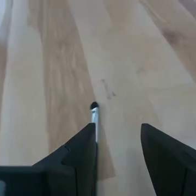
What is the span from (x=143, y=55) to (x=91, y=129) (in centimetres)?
10.9

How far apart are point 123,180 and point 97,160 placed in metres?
0.02

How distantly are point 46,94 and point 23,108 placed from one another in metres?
0.02

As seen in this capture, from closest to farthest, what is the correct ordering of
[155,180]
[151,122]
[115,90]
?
1. [155,180]
2. [151,122]
3. [115,90]

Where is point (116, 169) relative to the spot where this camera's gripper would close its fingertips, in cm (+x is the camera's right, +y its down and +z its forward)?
(0.0, 3.0, 1.2)

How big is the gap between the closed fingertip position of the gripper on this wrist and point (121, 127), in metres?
0.03

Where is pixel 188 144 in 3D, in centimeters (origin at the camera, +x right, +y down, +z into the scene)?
(6.4, 3.3, 12.1)

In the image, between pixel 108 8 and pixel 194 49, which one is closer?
pixel 194 49

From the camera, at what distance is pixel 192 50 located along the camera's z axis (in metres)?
0.17

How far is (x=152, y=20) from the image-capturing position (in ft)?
0.66

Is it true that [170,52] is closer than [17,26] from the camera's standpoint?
Yes

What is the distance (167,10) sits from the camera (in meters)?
0.21

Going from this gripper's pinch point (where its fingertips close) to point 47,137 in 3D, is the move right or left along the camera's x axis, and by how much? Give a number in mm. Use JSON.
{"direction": "left", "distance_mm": 53}

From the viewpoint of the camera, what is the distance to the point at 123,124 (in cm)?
13.8

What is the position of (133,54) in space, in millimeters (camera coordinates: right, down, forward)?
(35, -43, 177)

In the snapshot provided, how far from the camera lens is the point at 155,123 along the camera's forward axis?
134 mm

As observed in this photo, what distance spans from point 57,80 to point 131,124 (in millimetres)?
84

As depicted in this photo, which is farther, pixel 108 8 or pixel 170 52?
pixel 108 8

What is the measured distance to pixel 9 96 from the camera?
0.17m

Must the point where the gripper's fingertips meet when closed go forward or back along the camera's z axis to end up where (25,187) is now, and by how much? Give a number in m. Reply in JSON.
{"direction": "back", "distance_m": 0.072}

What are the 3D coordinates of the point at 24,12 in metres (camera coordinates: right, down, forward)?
(-0.106, -0.124, 0.257)

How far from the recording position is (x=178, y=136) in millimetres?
126

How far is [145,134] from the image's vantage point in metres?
0.09

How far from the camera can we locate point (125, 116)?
0.464 ft

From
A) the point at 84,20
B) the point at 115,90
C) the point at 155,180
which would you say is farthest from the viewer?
the point at 84,20

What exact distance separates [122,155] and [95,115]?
4.0 cm

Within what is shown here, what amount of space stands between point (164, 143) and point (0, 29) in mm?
259
